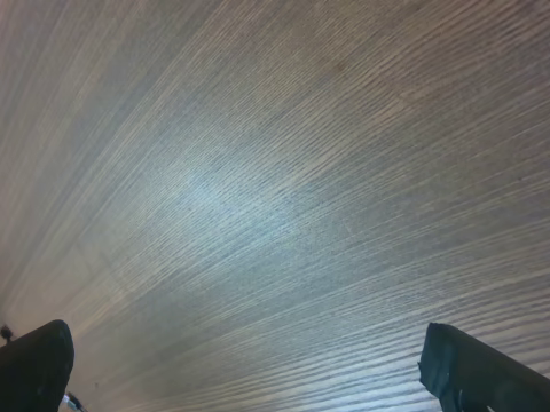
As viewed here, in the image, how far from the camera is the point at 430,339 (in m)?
0.096

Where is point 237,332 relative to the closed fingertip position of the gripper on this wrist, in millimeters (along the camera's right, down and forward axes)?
(-30, 87, 260)

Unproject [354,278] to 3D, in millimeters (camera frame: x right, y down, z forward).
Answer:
(59, 55, 283)

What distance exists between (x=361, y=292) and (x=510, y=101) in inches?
6.16

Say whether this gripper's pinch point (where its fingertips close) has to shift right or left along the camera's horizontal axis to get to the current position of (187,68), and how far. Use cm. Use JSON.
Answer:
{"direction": "left", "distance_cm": 6.8}

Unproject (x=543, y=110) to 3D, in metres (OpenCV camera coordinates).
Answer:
(0.144, -0.051, 0.206)

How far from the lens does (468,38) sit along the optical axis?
21.4 cm

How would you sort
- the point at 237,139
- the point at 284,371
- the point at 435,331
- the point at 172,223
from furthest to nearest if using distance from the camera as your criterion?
the point at 172,223 > the point at 284,371 > the point at 237,139 > the point at 435,331

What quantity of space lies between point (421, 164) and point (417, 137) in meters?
0.017

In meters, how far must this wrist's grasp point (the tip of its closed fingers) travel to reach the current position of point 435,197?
0.187

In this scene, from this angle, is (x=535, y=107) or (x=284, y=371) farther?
(x=284, y=371)

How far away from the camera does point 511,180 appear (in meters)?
0.221

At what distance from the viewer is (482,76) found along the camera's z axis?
21.5 cm

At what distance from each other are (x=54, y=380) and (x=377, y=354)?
0.254 metres

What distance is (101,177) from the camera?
397 millimetres

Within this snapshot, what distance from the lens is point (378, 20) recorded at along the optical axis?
232mm

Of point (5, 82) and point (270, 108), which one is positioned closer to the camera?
point (270, 108)

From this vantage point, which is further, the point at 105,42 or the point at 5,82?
the point at 5,82

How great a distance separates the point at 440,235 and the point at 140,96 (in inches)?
11.03

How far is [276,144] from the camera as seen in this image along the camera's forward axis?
286mm

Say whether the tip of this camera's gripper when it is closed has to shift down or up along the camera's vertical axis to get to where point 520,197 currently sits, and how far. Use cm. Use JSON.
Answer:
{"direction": "up", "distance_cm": 3.9}

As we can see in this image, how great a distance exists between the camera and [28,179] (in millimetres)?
472

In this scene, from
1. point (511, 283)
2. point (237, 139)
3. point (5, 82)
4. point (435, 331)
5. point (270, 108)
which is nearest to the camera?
point (435, 331)

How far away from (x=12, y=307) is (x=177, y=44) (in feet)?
1.797

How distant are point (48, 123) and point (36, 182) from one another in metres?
0.093

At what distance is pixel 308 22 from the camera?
252 mm

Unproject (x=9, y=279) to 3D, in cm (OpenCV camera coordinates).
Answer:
(-42.8, 11.9, 57.0)
